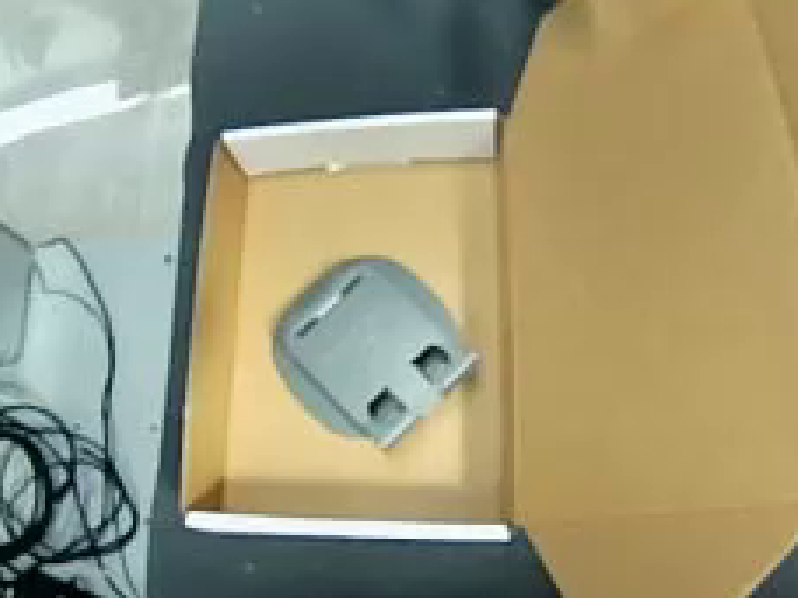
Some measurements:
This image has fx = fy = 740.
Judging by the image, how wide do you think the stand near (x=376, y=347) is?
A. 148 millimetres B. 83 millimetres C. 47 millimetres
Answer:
B. 83 millimetres
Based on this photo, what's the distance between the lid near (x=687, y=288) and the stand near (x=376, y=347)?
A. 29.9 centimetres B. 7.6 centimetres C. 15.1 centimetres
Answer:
C. 15.1 centimetres
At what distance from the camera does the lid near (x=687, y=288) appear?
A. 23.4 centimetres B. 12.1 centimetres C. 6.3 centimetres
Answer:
A. 23.4 centimetres
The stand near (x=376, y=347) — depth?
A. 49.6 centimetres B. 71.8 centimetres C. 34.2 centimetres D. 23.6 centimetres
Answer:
C. 34.2 centimetres
